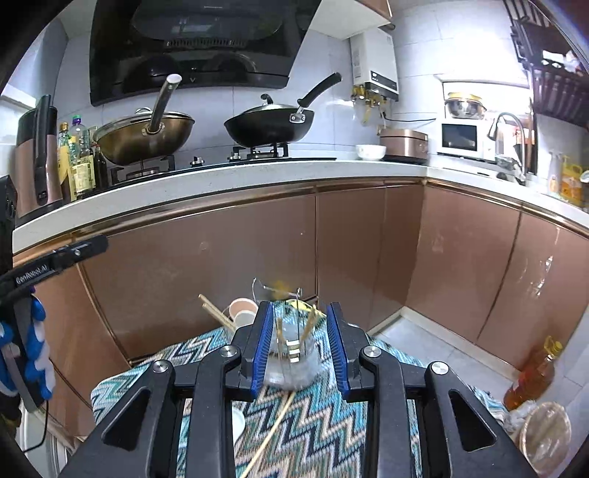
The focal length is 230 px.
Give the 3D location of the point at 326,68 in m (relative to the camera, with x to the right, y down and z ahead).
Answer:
(0.156, -1.055, 0.995)

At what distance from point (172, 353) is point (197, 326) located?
10.3 cm

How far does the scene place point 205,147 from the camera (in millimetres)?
848

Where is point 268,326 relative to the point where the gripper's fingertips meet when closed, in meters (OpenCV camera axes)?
(-0.016, 0.000, -0.024)

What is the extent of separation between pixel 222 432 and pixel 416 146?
1436mm

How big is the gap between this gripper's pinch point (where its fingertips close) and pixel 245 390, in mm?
68

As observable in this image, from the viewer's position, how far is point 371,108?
49.12 inches

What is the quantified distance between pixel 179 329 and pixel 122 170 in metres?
0.500

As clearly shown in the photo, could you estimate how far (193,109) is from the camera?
2.462 feet

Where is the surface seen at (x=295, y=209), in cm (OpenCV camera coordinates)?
(-0.8, -9.6, 52.9)

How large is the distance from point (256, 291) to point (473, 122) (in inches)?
57.08

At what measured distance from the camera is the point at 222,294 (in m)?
0.492

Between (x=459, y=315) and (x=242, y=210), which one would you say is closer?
(x=242, y=210)

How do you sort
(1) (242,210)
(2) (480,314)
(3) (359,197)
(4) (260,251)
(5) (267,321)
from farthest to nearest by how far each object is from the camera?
(2) (480,314), (3) (359,197), (4) (260,251), (1) (242,210), (5) (267,321)

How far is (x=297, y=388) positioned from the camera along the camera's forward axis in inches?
12.92

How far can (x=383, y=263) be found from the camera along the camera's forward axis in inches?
32.56

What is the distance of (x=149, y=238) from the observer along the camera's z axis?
0.362 meters

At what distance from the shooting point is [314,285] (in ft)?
2.134

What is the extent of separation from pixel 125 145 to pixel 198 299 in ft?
1.466

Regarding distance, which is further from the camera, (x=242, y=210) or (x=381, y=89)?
(x=381, y=89)

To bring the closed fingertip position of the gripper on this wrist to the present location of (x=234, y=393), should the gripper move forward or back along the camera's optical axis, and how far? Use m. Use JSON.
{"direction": "back", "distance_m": 0.064}

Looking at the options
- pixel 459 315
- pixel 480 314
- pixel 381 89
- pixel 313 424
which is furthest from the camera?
pixel 381 89

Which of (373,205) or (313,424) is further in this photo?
(373,205)

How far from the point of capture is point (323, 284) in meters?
0.669

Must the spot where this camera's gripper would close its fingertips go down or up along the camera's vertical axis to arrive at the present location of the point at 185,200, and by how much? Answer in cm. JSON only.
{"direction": "up", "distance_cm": 13.1}

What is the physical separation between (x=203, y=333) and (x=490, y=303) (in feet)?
3.415

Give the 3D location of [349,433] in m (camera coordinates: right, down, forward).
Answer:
(0.075, 0.271, 0.249)
